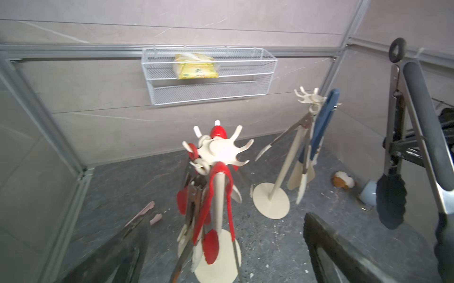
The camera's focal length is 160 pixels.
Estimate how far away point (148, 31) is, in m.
0.498
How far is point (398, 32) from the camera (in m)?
0.575
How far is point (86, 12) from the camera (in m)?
0.435
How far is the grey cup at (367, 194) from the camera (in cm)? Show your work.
Actual size ≈ 8.4 cm
Edges: (367, 204), (368, 181)
Apparent size = √((368 − 367)² + (204 − 181)²) = 23 px
Distance from the camera = focal length × actual size ÷ apparent size = 160 × 8.4 ÷ 23 = 58.4 cm
